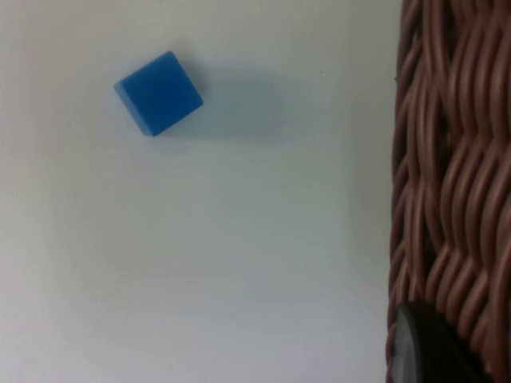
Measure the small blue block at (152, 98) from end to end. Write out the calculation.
Physical size ≈ 3.4 cm
Endpoints: (130, 113), (188, 77)
Size in the image = √((188 - 130)² + (113 - 77)²) = 68 px
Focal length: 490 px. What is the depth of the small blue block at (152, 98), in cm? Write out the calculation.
Distance = focal length · physical size / size in the image = 490 · 3.4 / 68 = 24.5 cm
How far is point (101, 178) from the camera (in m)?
0.258
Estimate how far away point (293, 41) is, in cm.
29.0
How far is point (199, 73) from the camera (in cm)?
27.1
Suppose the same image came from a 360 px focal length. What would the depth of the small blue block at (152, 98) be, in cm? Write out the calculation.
Distance = focal length · physical size / size in the image = 360 · 3.4 / 68 = 18.0 cm
